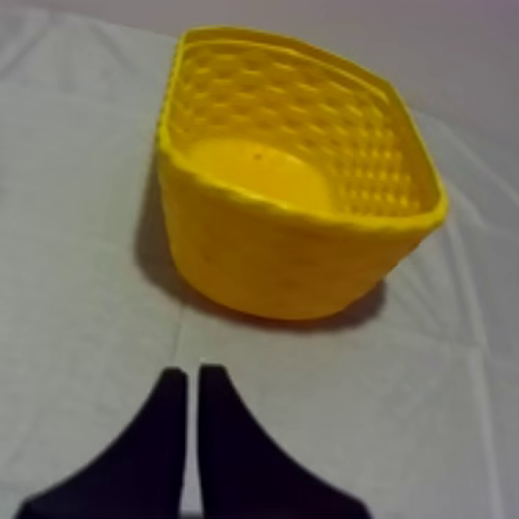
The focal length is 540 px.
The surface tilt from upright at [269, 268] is 7°.
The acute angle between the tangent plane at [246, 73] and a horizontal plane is 85°.
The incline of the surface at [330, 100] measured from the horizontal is 82°.
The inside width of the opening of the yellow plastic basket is 8.5 inches.
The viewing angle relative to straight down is 46°.
